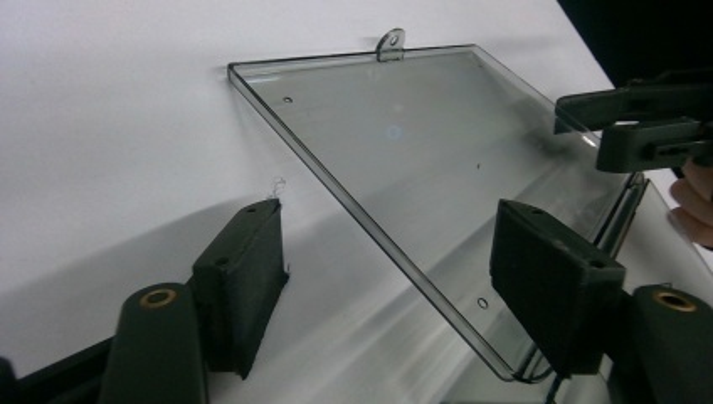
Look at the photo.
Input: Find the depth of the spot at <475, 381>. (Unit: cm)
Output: 13.3
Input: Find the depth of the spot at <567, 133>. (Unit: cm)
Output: 27.6
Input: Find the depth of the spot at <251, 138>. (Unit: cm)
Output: 12.2
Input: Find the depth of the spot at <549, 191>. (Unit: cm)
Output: 22.3
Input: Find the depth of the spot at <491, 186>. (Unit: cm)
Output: 19.2
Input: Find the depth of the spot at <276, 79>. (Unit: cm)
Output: 13.8
